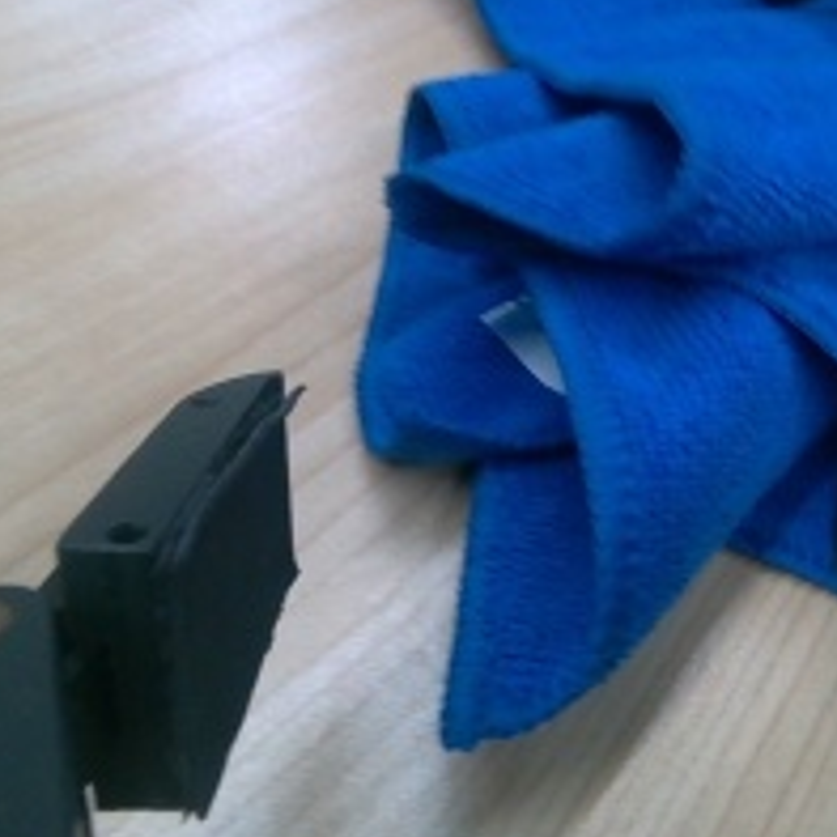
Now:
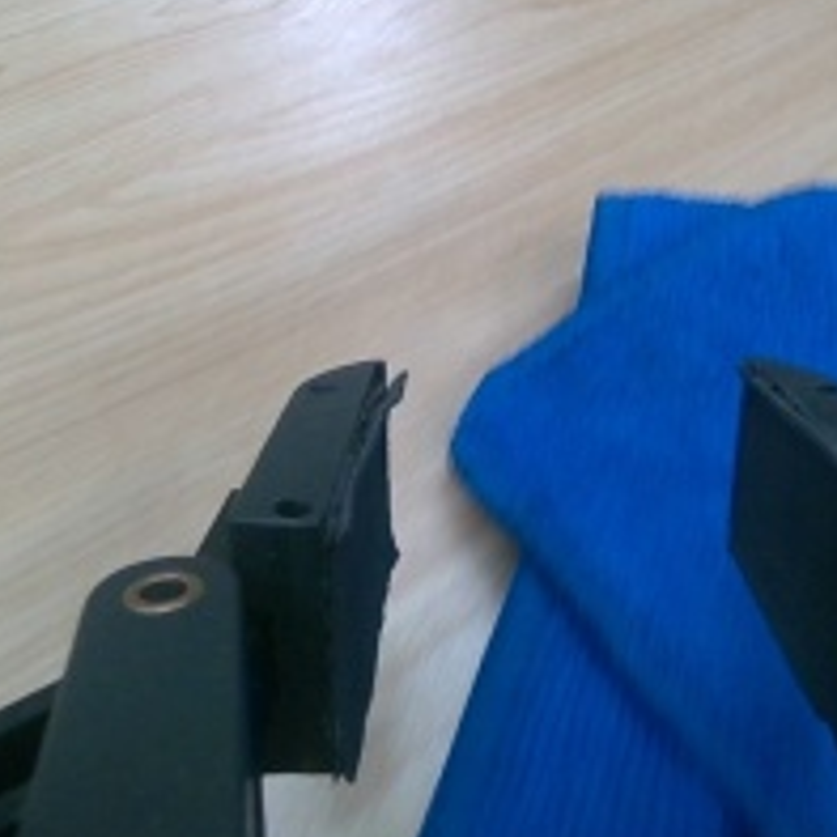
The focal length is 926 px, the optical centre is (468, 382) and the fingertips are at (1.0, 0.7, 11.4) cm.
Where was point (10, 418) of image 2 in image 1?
out of view
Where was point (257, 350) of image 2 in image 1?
[69, 228]
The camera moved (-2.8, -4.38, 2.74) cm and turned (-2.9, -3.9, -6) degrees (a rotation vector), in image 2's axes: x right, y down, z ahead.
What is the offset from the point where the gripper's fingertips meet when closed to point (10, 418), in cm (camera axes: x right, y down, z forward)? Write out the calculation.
Match in image 1: out of view, so can't triangulate
Depth ≈ 15.5 cm
Right of the camera = (x − centre x) × depth ÷ focal length = (10 − 468) × 15.5 ÷ 926 = -7.7 cm
Down from the camera = (y − centre y) × depth ÷ focal length = (418 − 382) × 15.5 ÷ 926 = 0.6 cm
From the fingertips = (right, down, depth) − fingertips = (-7.7, 0.6, 15.5) − (1.0, 0.7, 11.4) = (-8.7, -0.1, 4.1) cm
Between the fingers? no
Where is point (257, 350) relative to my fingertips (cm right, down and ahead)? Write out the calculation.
Match in image 1: (69, 228)
Lens distortion: small
Without the rotation = (69, 228) rotated by (2.9, 3.9, 6) degrees = (158, 147)
Shift in y = 147 − 350 = -203 px
Pixels from centre = 147 − 382 = -235 px
Depth = (focal length × move down − pixels from centre × move ahead) ÷ shift = (926 × (-4.38) − (-235) × 2.74) ÷ (-203) = (-4055.88 − (-643.9)) ÷ (-203) = -3411.98 ÷ (-203) = 16.8 cm
Right of the camera = (x − centre x) × depth ÷ focal length = (257 − 468) × 16.8 ÷ 926 = -3.8 cm
Down from the camera = (y − centre y) × depth ÷ focal length = (350 − 382) × 16.8 ÷ 926 = -0.6 cm
From the fingertips = (right, down, depth) − fingertips = (-3.8, -0.6, 16.8) − (1.0, 0.7, 11.4) = (-4.8, -1.3, 5.4) cm
Between the fingers? no
